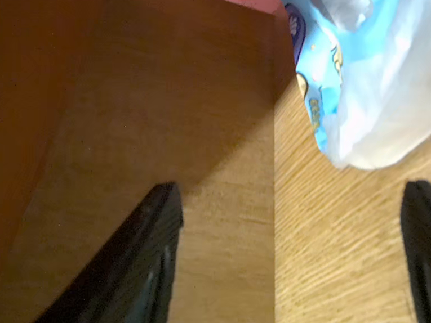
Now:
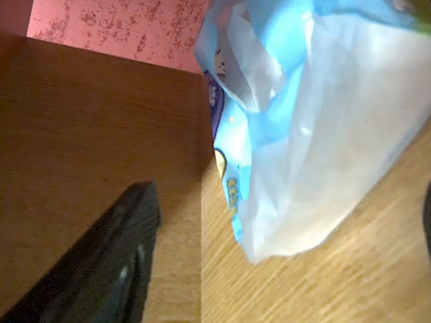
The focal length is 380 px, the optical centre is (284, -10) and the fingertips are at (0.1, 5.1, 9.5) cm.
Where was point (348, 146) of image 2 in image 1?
out of view
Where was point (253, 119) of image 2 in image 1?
[344, 39]
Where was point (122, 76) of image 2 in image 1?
[203, 11]
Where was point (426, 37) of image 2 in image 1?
out of view
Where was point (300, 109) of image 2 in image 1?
[397, 25]
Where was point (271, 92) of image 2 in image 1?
[360, 16]
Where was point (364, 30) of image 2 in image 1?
out of view
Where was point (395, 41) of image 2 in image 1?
out of view
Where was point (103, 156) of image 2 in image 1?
[190, 79]
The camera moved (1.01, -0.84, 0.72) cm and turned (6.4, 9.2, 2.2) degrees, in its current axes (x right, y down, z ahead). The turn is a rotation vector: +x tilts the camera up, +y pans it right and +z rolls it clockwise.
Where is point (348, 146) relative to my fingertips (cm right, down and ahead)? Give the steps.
In image 1: out of view, so can't triangulate
Depth ~ 10.5 cm
Right of the camera ~ 1.8 cm
Down from the camera ~ 4.0 cm
Offset = (right, down, depth) - fingertips = (1.8, 4.0, 10.5) - (0.1, 5.1, 9.5) = (1.7, -1.1, 1.0) cm
Between the fingers? maybe
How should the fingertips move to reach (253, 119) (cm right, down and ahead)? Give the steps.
In image 1: (344, 39)
Lens distortion: small, but non-square pixels can throw off triangulation
Depth ~ 11.9 cm
Right of the camera ~ -1.0 cm
Down from the camera ~ 3.8 cm
Offset = (right, down, depth) - fingertips = (-1.0, 3.8, 11.9) - (0.1, 5.1, 9.5) = (-1.1, -1.3, 2.4) cm
Between the fingers? no
